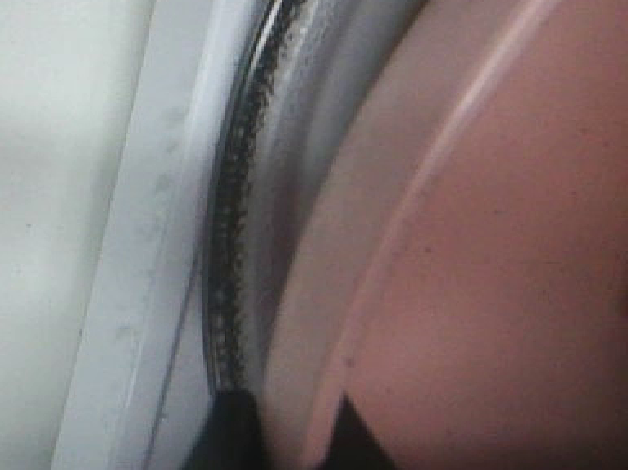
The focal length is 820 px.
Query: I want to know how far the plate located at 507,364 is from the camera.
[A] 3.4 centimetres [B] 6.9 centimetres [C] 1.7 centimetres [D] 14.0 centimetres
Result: D
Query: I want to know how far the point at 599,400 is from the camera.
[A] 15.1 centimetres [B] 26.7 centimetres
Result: A
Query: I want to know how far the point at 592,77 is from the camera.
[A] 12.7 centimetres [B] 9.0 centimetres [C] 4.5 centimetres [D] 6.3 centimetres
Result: A
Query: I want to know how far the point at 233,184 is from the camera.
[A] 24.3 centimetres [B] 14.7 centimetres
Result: B
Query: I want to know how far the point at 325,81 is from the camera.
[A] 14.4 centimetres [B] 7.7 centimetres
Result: A
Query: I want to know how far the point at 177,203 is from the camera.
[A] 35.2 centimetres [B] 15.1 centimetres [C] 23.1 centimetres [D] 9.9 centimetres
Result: B
